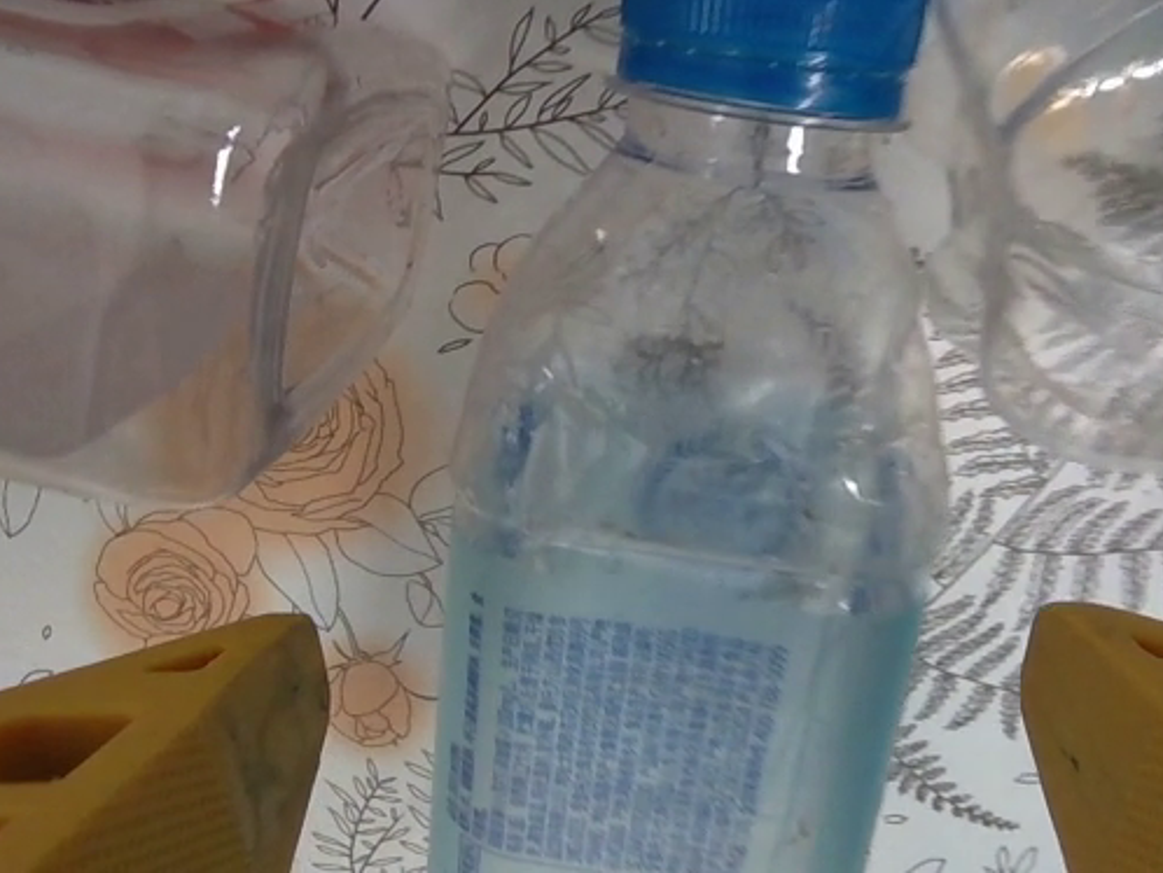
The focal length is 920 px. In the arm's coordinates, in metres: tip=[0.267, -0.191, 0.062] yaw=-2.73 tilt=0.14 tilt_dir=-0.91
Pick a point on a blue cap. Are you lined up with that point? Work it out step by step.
Blue cap: pixel (755, 8)
Spot straight below the gripper: (674, 652)
Gap right in the picture ≈ 0.009 m
Gap up in the picture ≈ 0.063 m
Picture right, in the arm's axes = (cos(yaw), sin(yaw)) = (cos(-2.73), sin(-2.73)) = (-0.916, -0.400)
Picture up, in the arm's axes = (-sin(yaw), cos(yaw)) = (0.400, -0.916)
Move = gap right × picture right + gap up × picture up = 0.009 × (-0.916, -0.400) + 0.063 × (0.400, -0.916) = (0.017, -0.061) m
Target = tip + move = (0.267, -0.191) + (0.017, -0.061) = (0.284, -0.252) m
Distance to move = √(0.017² + (-0.061)²) = 0.063 m
Lined up (within 0.02 m)? 0.063 ≥ 0.02, so no
